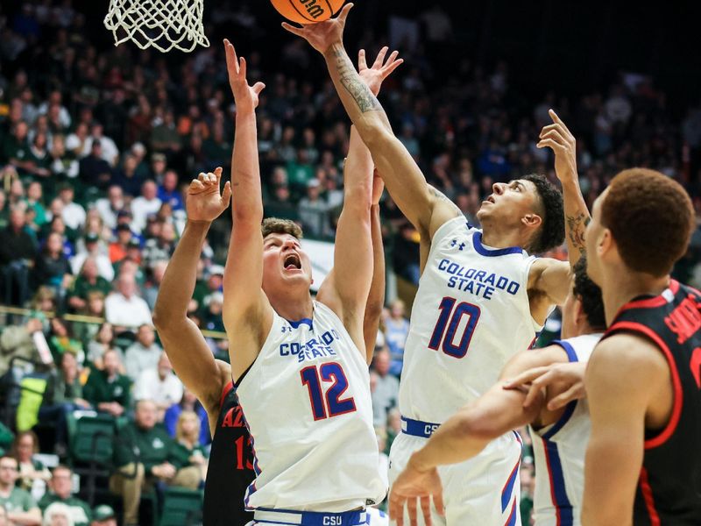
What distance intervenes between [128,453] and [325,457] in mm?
6648

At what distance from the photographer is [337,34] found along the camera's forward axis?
228 inches

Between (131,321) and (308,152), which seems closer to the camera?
(131,321)

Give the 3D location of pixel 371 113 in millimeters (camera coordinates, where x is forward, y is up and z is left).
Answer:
(5586, 773, -111)

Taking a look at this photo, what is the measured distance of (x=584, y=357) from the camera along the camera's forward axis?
3572 millimetres

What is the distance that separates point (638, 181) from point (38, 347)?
966cm

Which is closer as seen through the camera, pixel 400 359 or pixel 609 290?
pixel 609 290

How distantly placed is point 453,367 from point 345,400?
646 millimetres

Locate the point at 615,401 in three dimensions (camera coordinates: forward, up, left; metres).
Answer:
(3.08, -0.40, -0.76)

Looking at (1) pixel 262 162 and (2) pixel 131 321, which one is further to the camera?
(1) pixel 262 162

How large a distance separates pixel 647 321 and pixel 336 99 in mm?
18183

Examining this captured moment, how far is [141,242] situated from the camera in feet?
47.0

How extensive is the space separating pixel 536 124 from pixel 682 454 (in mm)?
21622

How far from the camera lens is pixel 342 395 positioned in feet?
16.0

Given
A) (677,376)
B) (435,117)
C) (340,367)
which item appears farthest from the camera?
(435,117)

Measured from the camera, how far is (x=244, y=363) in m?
4.95

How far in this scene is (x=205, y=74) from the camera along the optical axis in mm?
19734

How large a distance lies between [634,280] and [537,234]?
7.98 feet

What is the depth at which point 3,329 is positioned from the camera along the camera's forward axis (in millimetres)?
11867

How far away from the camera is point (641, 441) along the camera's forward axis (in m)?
3.09

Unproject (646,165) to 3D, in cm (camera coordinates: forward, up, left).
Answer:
(2309, 209, -632)

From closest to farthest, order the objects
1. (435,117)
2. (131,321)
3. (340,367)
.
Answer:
1. (340,367)
2. (131,321)
3. (435,117)

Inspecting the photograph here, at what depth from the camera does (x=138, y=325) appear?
12719 mm
